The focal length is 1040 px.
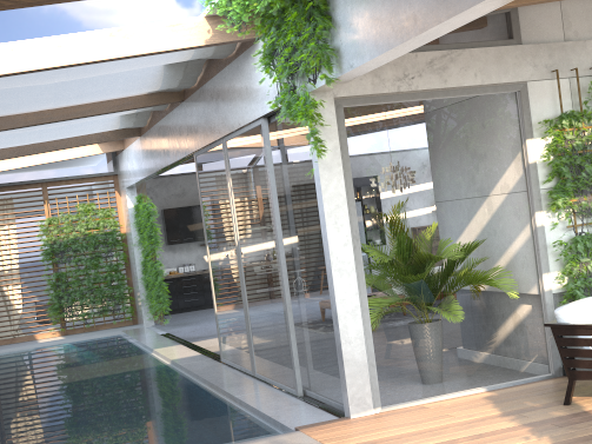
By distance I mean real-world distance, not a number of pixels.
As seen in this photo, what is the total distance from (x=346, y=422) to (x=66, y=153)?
12749 millimetres

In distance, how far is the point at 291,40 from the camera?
8061mm

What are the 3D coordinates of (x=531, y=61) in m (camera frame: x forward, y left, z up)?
(9.16, -2.09, 1.42)

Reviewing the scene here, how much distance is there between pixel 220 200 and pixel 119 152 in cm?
903

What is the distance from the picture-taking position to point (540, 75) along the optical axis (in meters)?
9.18

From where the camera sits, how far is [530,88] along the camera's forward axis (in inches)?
362

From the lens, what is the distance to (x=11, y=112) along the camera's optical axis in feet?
41.2

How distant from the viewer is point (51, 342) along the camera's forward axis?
20.2 meters

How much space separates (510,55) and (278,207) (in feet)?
8.70

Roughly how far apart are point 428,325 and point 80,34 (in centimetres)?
398

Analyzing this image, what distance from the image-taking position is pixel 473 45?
9.03 m

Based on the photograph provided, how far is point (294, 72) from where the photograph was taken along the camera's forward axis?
8.54m

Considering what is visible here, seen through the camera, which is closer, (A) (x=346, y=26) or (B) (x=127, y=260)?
(A) (x=346, y=26)

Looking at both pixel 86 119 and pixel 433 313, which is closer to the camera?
pixel 433 313

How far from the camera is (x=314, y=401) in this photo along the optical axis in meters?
9.82

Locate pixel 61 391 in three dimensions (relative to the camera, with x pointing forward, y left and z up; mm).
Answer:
(13391, 2938, -2139)

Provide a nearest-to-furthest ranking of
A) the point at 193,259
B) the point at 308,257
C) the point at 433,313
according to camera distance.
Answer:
the point at 433,313 → the point at 308,257 → the point at 193,259

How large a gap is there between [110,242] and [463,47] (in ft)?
44.0

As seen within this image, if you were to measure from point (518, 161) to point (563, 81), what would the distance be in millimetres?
859

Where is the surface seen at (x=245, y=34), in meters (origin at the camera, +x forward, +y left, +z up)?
(8.88, 0.42, 1.57)

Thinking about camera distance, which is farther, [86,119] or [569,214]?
[86,119]

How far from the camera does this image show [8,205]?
21.5 meters

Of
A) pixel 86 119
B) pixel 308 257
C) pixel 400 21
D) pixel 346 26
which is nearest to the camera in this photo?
pixel 400 21
